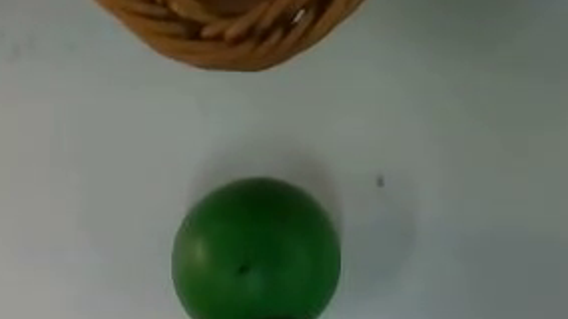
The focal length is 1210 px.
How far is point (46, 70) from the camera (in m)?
0.35
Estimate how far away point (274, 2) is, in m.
0.28
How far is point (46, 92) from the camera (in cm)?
34.8
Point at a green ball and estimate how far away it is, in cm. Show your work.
Pixel: (256, 248)
Edges: (174, 276), (335, 237)
Span in pixels = sqrt((335 - 174)^2 + (276 - 237)^2) = 166 px
Real span: about 4.2 cm
Distance from the camera = focal length * real span / span in pixels = 1210 * 4.2 / 166 = 30.6 cm
